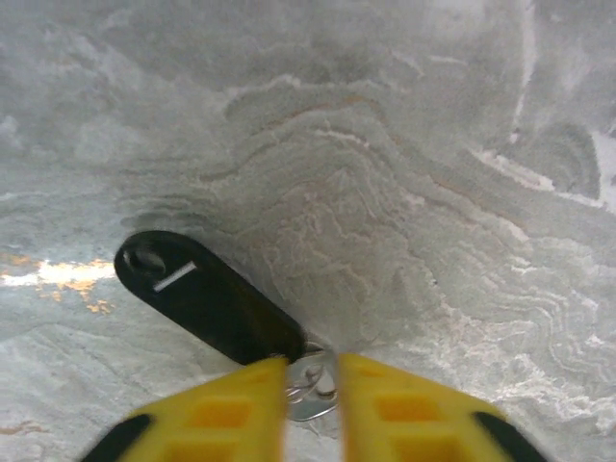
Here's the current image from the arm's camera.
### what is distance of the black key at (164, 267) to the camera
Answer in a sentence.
In this image, the depth of the black key at (164, 267) is roughly 7.9 cm.

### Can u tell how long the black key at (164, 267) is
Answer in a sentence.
The actual length of the black key at (164, 267) is close to 5.0 cm.

